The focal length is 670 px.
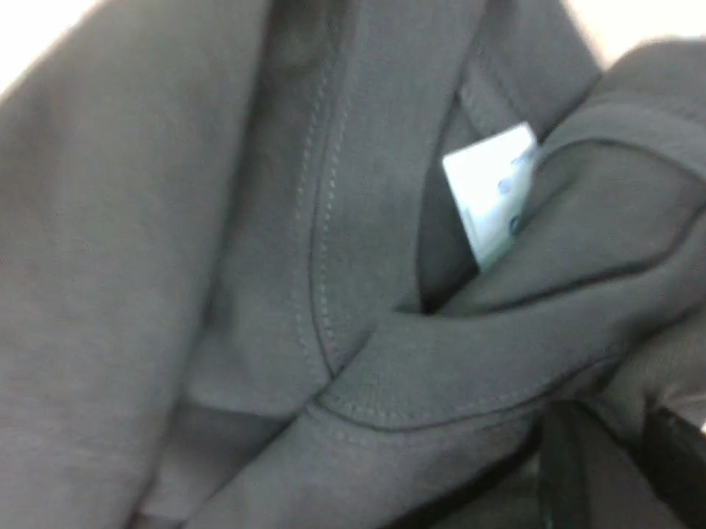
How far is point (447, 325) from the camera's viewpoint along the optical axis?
0.127 meters

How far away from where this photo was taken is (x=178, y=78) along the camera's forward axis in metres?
0.120

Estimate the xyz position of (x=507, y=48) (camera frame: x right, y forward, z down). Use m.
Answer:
(0.031, 0.134, -0.043)

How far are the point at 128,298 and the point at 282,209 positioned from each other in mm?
35

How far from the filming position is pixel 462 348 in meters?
0.125

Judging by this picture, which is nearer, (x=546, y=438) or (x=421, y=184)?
(x=546, y=438)

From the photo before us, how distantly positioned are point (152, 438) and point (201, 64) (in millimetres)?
73

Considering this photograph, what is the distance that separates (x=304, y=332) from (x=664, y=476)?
2.79 inches

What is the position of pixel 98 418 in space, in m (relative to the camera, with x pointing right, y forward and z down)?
(-0.049, 0.129, 0.030)

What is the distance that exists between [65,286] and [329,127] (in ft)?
0.192

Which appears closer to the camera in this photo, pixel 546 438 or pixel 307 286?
pixel 546 438

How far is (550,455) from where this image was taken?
0.109 meters

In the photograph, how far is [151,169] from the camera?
4.79 inches

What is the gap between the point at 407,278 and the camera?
0.135 m

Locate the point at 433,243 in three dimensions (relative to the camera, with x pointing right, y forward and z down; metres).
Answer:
(0.017, 0.138, -0.004)

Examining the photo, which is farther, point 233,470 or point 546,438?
point 233,470

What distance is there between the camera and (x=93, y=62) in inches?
4.70

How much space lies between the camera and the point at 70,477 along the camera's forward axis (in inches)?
5.16

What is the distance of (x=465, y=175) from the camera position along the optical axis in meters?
0.136

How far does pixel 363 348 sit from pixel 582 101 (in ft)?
0.219

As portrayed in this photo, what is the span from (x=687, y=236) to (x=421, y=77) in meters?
0.059
